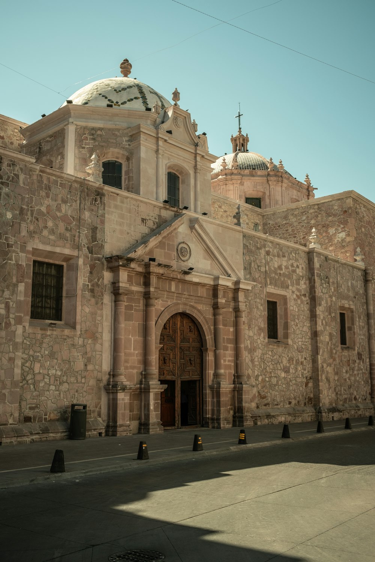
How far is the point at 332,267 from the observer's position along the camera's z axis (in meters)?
25.6

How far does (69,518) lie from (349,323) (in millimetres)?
22825

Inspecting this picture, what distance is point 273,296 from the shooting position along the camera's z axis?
22.3m

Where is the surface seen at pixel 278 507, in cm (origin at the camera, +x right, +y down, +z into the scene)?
(111, 279, 677)

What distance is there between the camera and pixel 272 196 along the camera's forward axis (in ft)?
128

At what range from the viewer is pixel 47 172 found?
1426 cm

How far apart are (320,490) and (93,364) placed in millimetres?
8142

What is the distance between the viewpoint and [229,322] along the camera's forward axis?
1909 centimetres

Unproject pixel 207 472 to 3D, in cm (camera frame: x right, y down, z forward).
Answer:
(34, 329, 945)

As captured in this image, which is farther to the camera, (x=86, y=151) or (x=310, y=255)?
(x=310, y=255)

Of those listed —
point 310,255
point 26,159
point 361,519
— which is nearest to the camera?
point 361,519

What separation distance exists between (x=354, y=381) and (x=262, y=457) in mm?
16119

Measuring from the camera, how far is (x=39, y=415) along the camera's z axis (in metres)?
13.2

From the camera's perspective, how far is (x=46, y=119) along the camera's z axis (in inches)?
833

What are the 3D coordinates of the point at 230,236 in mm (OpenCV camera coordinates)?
(1593, -1648, 20250)

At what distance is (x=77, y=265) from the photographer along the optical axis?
14.7m

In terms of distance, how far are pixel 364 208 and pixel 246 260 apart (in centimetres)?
1231

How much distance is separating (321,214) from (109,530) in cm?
2568

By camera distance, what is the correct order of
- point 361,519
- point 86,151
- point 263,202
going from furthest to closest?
point 263,202
point 86,151
point 361,519

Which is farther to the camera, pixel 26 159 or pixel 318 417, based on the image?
pixel 318 417

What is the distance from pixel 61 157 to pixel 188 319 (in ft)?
25.9

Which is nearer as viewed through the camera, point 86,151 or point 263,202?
point 86,151

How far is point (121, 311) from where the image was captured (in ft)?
50.4
